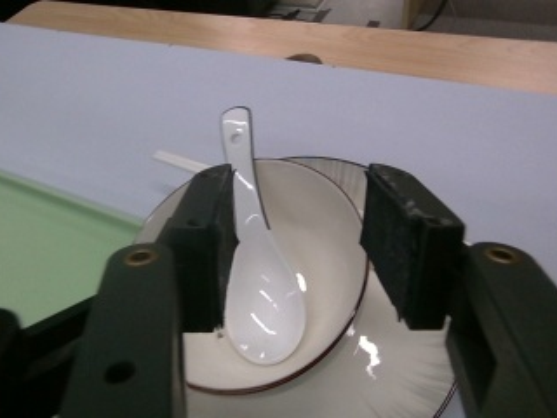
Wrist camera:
What depth does the camera see the spoon near <255, 262> at, in centimeters?
Answer:
Maybe 20.0 cm.
Locate the bowl and estimate the distance from the camera (centimeters).
Answer:
<329, 227>, 19.4 cm
